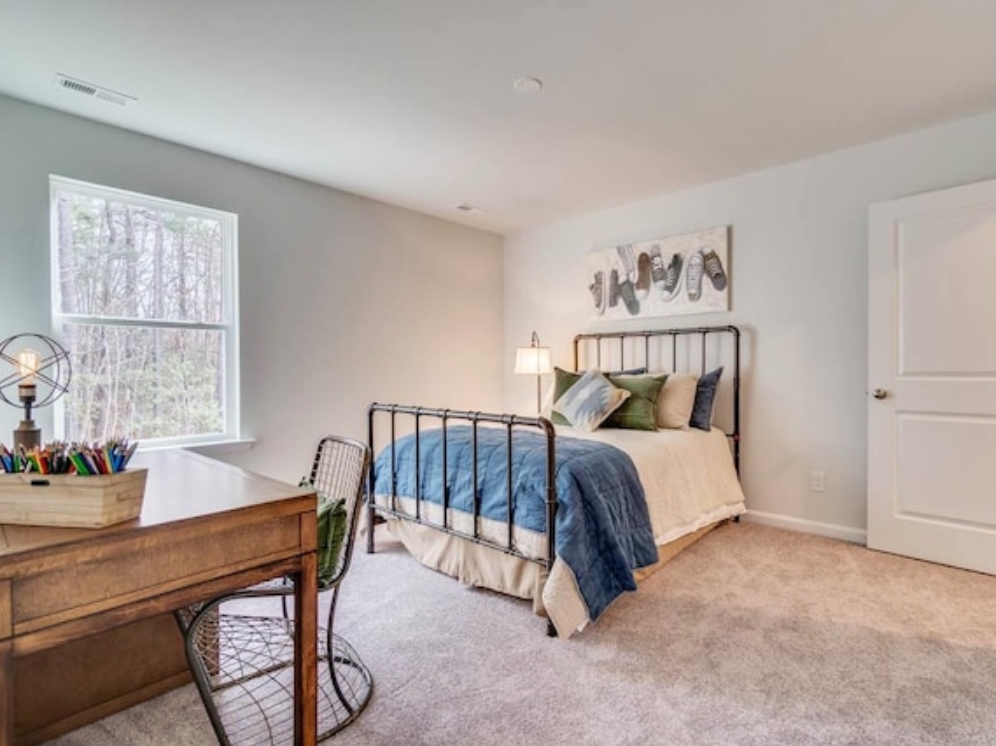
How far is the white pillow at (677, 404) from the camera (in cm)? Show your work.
Endpoints: (680, 373), (671, 429)
Physical span ~ 36.9 cm
Span in the image = sqrt((680 - 671)**2 + (429 - 373)**2) = 57 px
Focal length ~ 530 px
Distance from the camera = focal length * physical span / span in the image = 530 * 36.9 / 57 = 343.1 cm
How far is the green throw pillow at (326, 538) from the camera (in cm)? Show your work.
Endpoints: (304, 477), (326, 585)
Physical span ~ 34.9 cm
Span in the image = sqrt((326 - 304)**2 + (585 - 477)**2) = 110 px
Distance from the camera = focal length * physical span / span in the image = 530 * 34.9 / 110 = 168.2 cm
